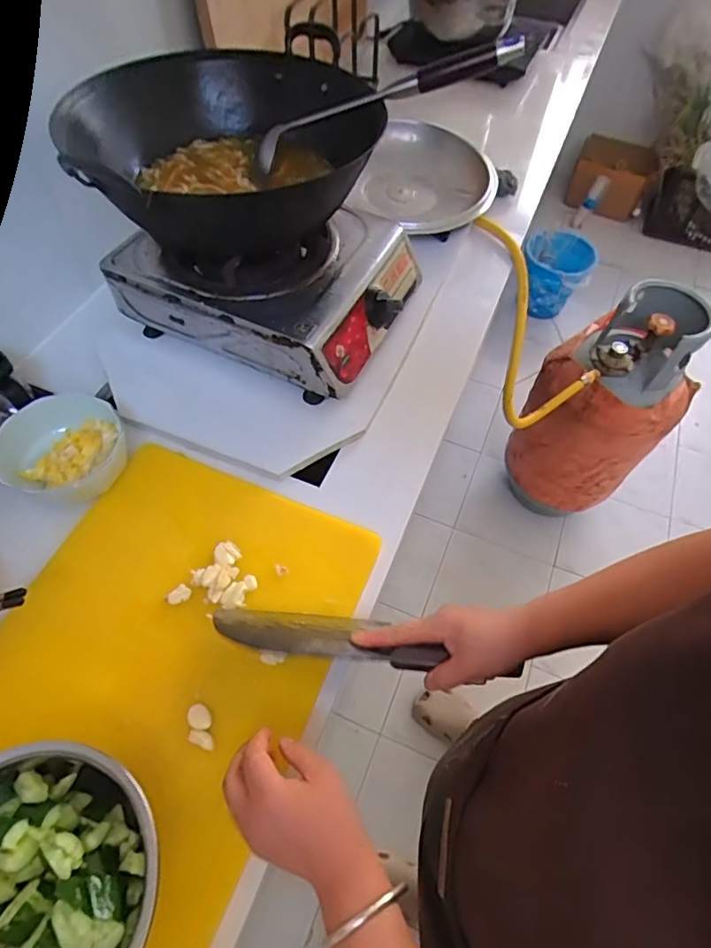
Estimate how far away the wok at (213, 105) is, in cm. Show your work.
Opposite edges: (48, 125), (387, 125)
Actual span ≈ 41.2 cm
Span in pixels = 387 − 48 = 339 px
Focal length ≈ 520 px
Depth = focal length × actual span / span in pixels = 520 × 41.2 / 339 = 63.2 cm
